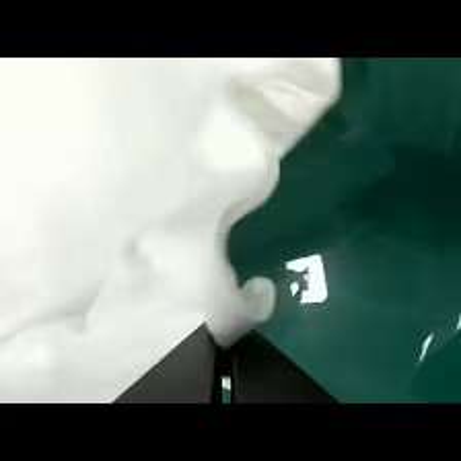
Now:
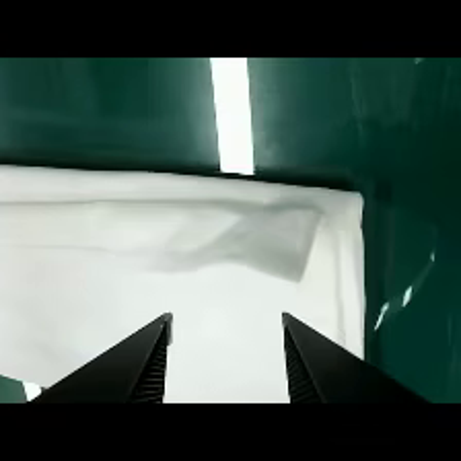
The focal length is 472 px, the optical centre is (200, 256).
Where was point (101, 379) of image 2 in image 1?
on the gripper
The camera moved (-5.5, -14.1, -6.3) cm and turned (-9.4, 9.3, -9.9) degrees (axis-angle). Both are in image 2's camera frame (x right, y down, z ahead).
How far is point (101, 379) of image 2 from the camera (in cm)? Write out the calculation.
Match in image 1: it moves with the camera, so can't triangulate
Depth by eye ~ 11.4 cm
